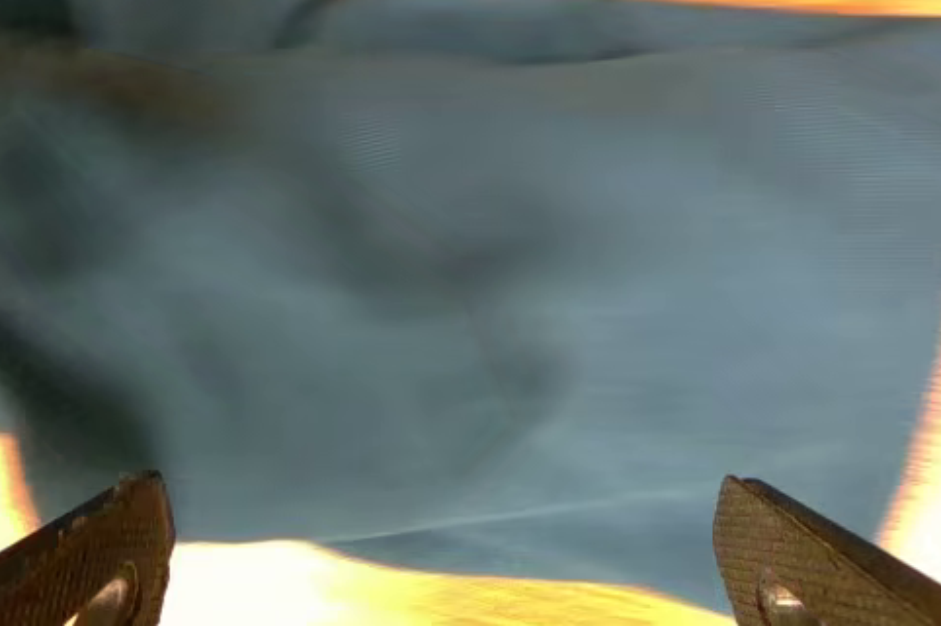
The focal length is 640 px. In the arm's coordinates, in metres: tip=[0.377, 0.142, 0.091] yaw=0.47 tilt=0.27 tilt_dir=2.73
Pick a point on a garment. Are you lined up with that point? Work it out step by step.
Garment: at (530, 281)
Spot straight below the gripper: (518, 315)
Gap right in the picture ≈ 0.004 m
Gap up in the picture ≈ 0.012 m
Picture right, in the arm's axes = (cos(yaw), sin(yaw)) = (cos(0.47), sin(0.47)) = (0.892, 0.453)
Picture up, in the arm's axes = (-sin(yaw), cos(yaw)) = (-0.453, 0.892)
Move = gap right · picture right + gap up · picture up = 0.004 · (0.892, 0.453) + 0.012 · (-0.453, 0.892) = (-0.002, 0.013) m
New position = tip + move = (0.377, 0.142) + (-0.002, 0.013) = (0.375, 0.155) m
Length of the move = √((-0.002)² + 0.013²) = 0.013 m
Lined up (within 0.02 m)? 0.013 < 0.02, so yes
